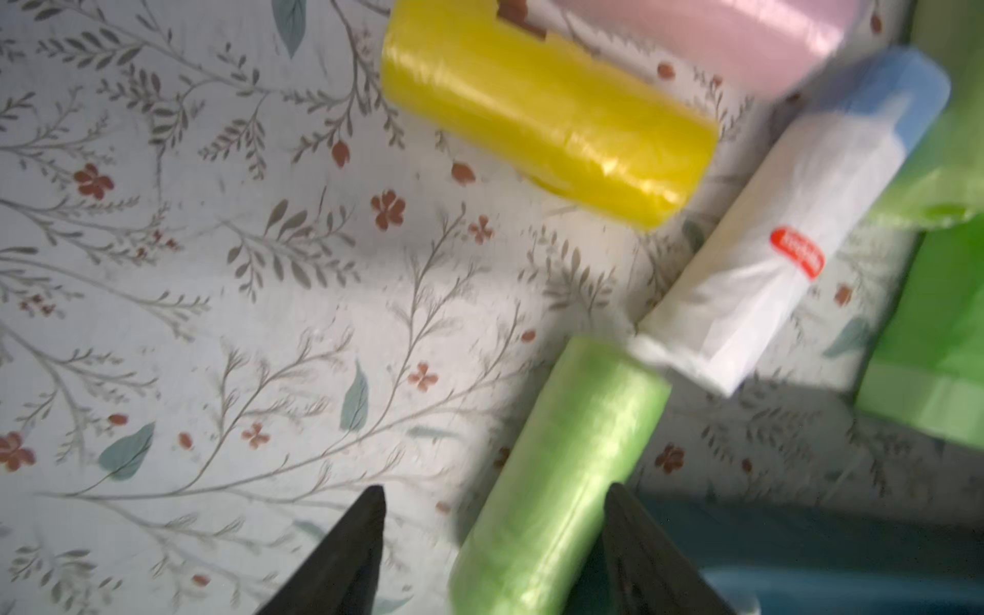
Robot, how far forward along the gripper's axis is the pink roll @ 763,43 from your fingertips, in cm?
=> 10.5
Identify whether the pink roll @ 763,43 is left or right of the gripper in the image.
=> right
